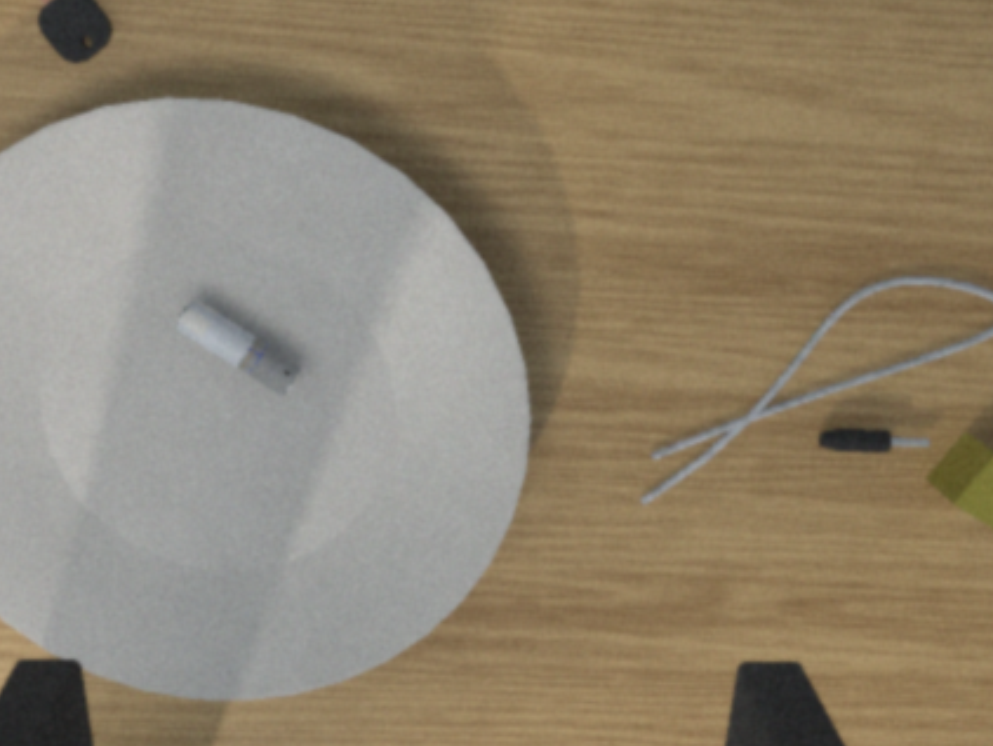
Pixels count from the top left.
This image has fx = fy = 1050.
Prompt: What is the depth gap between the gripper fingertips and the plate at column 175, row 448, along the approach direction only? A rough figure will do.
Response: That'd be 0.28 metres.

Prompt: Give me the fingertip distance to the key. A rough figure will do.
Response: Roughly 0.33 metres.

Prompt: Work out how far the gripper fingertips are from the battery. A rough figure will do.
Response: Approximately 0.28 metres.

Prompt: Project the fingertip-to-plug vector onto the approach axis: how long is it? A rough figure will do.
Response: About 0.28 metres.

Prompt: To grab the block, do I steer left or right?
Response: From what I can see, right.

